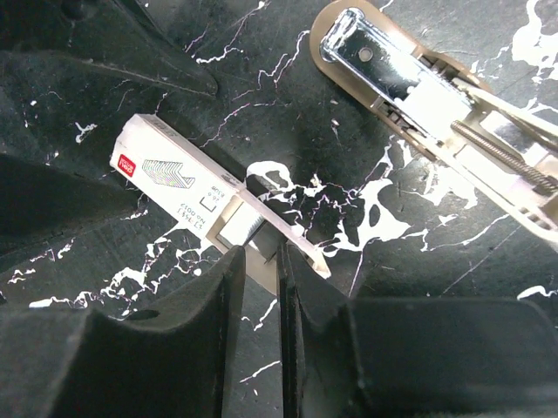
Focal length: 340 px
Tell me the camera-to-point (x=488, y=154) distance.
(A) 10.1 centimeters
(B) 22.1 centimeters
A
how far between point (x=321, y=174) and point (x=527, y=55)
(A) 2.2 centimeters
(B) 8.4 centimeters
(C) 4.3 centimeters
B
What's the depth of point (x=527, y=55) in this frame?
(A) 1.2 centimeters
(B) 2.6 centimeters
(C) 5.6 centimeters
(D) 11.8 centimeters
D
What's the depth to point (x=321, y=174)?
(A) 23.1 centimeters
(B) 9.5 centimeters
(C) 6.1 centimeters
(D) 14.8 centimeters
D
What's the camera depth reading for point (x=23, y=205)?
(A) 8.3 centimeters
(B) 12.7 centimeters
B
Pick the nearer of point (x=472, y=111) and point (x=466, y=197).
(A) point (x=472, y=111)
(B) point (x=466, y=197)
A
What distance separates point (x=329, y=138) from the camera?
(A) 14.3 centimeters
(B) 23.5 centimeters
A
